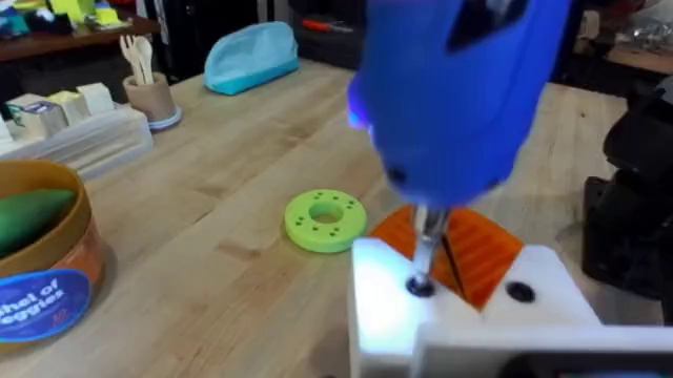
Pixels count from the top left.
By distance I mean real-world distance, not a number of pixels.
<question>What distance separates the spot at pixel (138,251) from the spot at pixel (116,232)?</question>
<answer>4.2cm</answer>
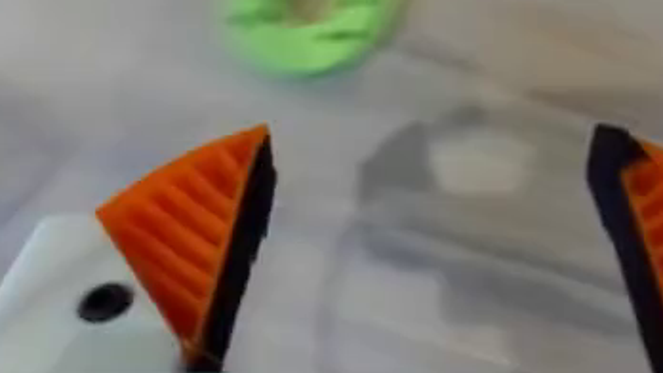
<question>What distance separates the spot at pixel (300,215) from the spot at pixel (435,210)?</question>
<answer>7.6cm</answer>
